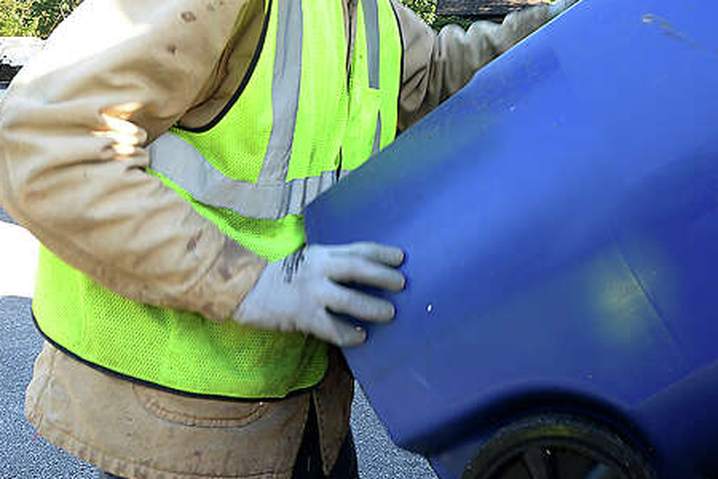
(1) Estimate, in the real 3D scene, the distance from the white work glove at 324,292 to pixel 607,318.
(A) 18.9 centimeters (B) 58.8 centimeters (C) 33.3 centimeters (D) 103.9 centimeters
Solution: (C) 33.3 centimeters
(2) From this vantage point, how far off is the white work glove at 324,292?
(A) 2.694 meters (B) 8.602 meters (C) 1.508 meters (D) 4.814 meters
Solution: (C) 1.508 meters
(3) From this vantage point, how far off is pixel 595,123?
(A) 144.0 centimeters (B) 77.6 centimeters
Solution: (A) 144.0 centimeters
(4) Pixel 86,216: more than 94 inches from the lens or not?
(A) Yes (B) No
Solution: (B) No
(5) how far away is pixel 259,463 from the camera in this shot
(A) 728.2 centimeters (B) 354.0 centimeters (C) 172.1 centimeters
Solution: (C) 172.1 centimeters
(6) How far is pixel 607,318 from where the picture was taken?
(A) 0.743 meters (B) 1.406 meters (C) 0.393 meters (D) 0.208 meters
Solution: (B) 1.406 meters
